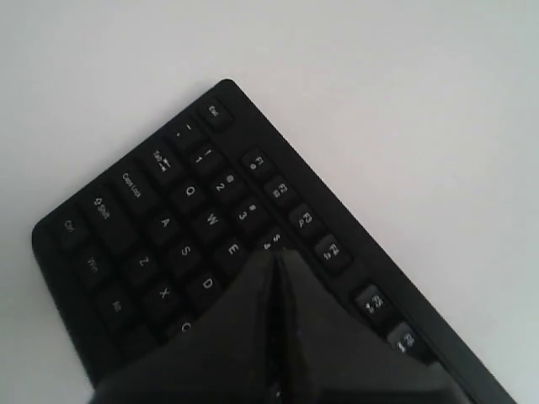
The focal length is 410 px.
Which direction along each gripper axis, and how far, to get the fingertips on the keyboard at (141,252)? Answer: left by 64 millimeters, down by 30 millimeters, forward by 82 millimeters
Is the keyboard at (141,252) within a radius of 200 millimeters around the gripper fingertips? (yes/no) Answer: yes
